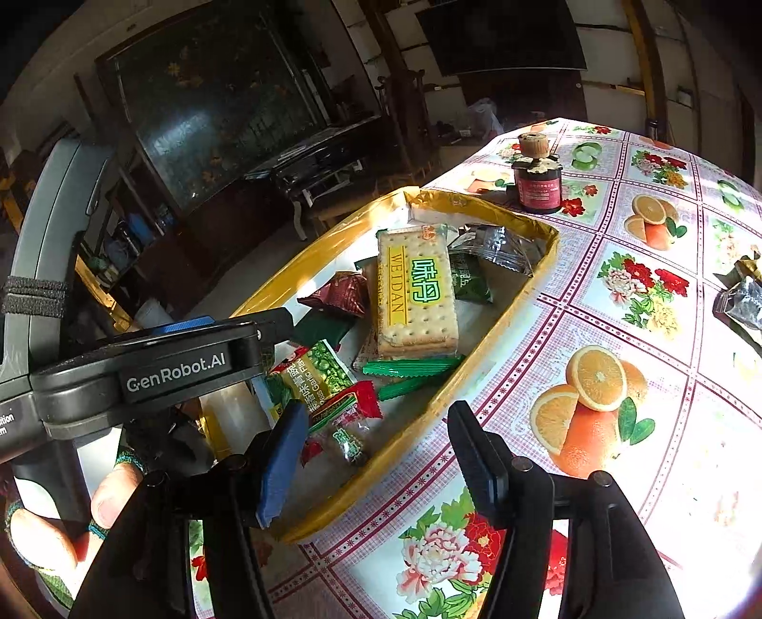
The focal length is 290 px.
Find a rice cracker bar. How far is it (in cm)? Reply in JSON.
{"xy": [416, 297], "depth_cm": 17.4}
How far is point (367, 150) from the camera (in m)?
1.579
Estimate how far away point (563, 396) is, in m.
0.151
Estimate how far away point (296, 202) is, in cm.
208.6
